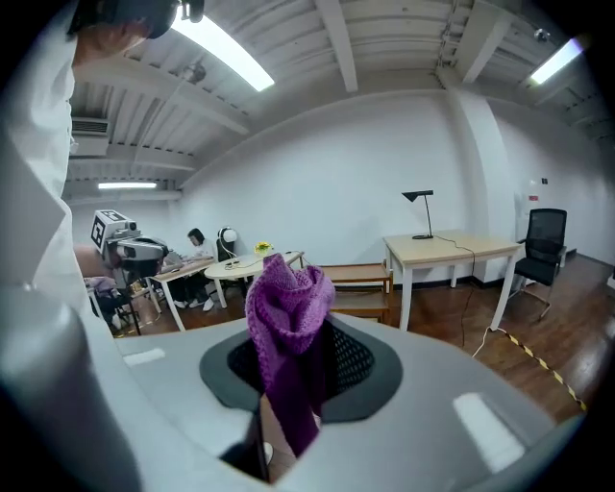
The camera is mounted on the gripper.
depth to the surface at column 422, row 277	1.46m
depth reading for the surface at column 309, row 262	2.01m
more distant of the surface at column 414, row 193 / the surface at column 410, row 261	The surface at column 414, row 193
